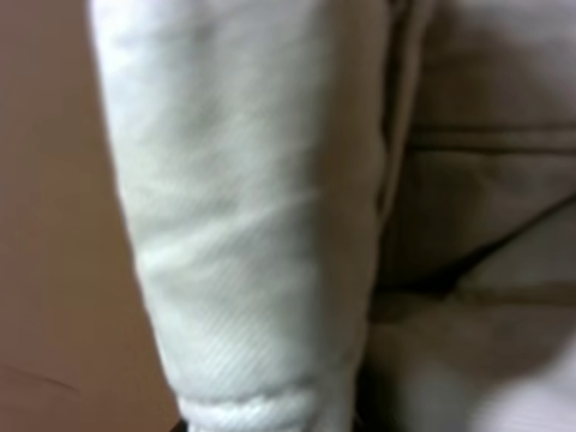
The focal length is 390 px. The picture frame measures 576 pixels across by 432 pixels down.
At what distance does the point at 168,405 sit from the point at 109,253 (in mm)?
194

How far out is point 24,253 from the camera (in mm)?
234

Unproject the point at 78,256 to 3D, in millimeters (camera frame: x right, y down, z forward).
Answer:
(-133, 26, 240)

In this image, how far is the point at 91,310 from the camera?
0.27 metres

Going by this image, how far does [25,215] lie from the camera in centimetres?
21.9

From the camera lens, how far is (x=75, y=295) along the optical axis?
0.26 m

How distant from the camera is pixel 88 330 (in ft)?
0.92

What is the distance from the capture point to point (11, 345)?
28.4 cm

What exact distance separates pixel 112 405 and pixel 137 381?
50 mm

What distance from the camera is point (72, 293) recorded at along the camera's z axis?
25.8 centimetres

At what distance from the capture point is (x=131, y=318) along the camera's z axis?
0.914 ft

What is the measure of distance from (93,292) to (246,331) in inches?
8.51

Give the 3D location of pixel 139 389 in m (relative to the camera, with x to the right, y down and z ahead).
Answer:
(-0.131, 0.154, 0.337)

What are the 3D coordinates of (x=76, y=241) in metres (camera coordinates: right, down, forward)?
(-0.131, 0.016, 0.233)

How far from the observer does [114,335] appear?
0.942 ft
